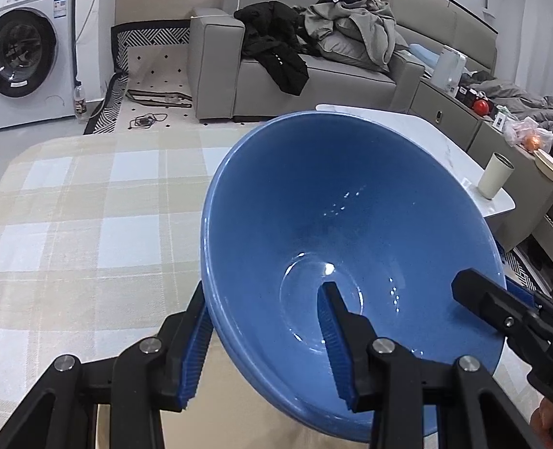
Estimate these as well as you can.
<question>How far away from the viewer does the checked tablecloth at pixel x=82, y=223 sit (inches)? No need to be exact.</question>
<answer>approx. 15 in</answer>
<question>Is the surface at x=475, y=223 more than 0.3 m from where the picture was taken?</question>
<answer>no</answer>
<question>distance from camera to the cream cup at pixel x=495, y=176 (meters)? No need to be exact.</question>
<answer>approx. 0.94 m</answer>
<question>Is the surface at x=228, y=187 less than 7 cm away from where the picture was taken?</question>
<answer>no</answer>
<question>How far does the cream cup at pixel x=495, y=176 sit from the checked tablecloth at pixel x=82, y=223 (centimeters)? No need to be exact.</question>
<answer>approx. 131 cm</answer>
